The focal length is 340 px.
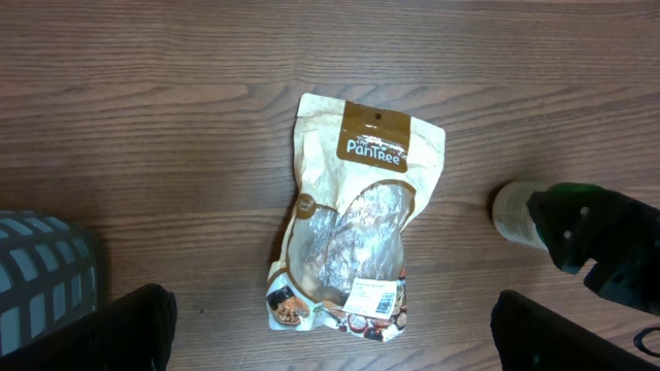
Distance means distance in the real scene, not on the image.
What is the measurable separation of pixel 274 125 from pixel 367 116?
0.301 ft

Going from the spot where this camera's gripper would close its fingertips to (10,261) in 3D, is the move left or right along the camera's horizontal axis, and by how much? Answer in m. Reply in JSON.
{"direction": "left", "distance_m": 0.185}

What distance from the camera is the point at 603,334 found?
39.7cm

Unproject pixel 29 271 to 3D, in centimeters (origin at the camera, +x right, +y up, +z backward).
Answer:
(-18.5, -5.2, -20.3)

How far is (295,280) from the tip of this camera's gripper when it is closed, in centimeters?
21.6

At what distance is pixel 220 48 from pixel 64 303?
247 mm

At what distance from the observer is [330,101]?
0.333 metres

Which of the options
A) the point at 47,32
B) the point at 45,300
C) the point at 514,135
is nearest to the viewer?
the point at 45,300

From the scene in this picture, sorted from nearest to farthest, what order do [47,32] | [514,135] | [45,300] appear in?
[45,300]
[47,32]
[514,135]

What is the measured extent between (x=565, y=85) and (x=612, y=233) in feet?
0.721

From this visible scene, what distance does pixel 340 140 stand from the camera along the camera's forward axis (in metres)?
0.314

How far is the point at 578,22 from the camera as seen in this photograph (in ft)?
1.249

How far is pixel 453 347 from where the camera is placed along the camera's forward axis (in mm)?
368

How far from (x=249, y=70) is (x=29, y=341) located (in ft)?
0.859

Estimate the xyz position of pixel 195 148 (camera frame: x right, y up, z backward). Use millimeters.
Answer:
(-131, 36, -321)

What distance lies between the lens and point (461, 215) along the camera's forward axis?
365 millimetres

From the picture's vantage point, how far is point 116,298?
1.028ft

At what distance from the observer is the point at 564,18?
378mm

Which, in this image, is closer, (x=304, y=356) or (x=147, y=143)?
(x=147, y=143)

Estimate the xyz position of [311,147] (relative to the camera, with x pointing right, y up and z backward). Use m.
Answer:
(-0.019, 0.036, -0.315)

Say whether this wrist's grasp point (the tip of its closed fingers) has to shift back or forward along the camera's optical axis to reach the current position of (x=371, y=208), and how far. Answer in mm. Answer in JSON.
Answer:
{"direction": "forward", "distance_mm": 214}

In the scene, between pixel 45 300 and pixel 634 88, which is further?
pixel 634 88

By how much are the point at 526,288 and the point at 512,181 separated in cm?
12.3

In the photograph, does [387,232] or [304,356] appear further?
[304,356]

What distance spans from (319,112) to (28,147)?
0.265 meters

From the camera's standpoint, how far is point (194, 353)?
32.6cm

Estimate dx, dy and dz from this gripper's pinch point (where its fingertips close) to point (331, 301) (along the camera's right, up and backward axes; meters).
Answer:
(0.000, -0.071, -0.211)
